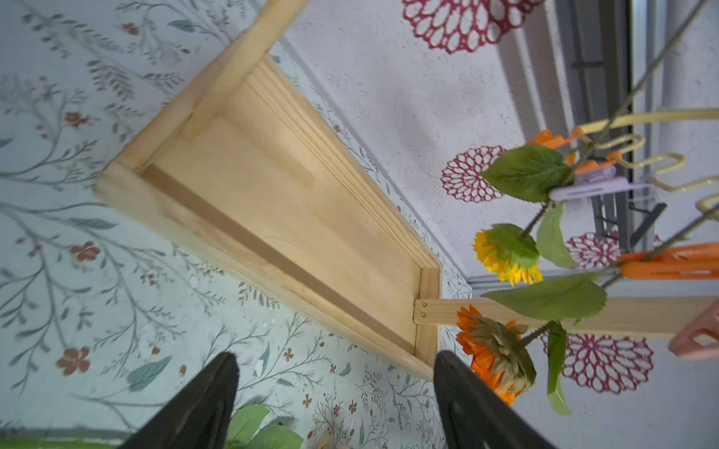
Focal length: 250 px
Q: Is the gripper going to be short of the orange flower at 503,365 even after moving 130 millimetres in the direction it points? Reply YES or NO.
A: NO
Q: Tell me how to nudge the arm so it's aiming right at the orange flower at 503,365. I need it in mm.
A: 150 millimetres right, 128 millimetres down
